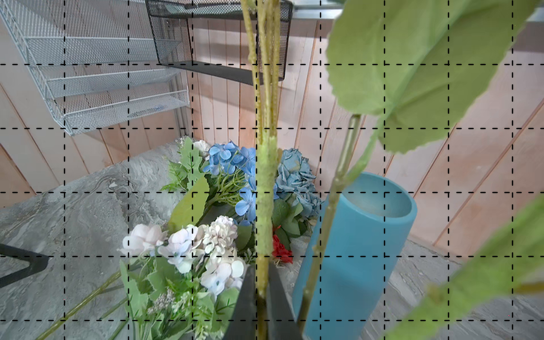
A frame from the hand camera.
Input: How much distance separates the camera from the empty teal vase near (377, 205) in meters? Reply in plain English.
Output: The empty teal vase near (377, 205) has a depth from the camera of 0.207 metres.
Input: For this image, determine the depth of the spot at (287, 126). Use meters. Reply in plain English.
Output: The estimated depth of the spot at (287, 126) from the camera is 0.525 metres.
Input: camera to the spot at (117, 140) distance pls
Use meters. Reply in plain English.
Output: The spot at (117, 140) is at a depth of 0.628 metres.
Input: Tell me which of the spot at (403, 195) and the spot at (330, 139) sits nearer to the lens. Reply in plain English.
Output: Of the spot at (403, 195) and the spot at (330, 139), the shallower in depth is the spot at (403, 195).
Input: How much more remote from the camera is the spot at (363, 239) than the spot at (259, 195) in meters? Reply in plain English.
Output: Along the optical axis, the spot at (363, 239) is offset behind the spot at (259, 195) by 0.084 metres.
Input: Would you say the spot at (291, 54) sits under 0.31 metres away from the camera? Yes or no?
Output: No.
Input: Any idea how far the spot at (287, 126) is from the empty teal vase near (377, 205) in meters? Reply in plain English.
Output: The Euclidean distance from the spot at (287, 126) to the empty teal vase near (377, 205) measures 0.352 metres.
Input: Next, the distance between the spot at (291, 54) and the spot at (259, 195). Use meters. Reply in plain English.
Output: The direct distance between the spot at (291, 54) and the spot at (259, 195) works out to 0.458 metres.
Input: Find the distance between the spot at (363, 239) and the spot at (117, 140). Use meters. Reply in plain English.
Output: The spot at (117, 140) lies at a distance from the spot at (363, 239) of about 0.737 metres.
